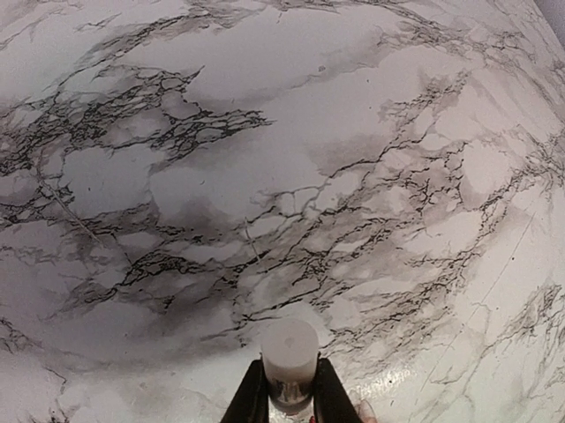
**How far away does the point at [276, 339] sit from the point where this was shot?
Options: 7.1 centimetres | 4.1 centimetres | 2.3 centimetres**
7.1 centimetres

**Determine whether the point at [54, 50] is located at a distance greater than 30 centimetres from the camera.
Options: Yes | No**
No

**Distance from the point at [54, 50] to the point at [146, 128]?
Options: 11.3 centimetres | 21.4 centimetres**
11.3 centimetres

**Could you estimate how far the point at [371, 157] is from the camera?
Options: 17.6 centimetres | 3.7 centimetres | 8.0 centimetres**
17.6 centimetres

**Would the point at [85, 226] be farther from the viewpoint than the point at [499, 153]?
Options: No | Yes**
No

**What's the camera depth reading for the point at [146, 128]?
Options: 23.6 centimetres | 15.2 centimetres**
15.2 centimetres

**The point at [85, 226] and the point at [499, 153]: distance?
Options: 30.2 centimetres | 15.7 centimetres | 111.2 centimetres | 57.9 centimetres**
30.2 centimetres

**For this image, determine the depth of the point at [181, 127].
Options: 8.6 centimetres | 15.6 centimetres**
15.6 centimetres

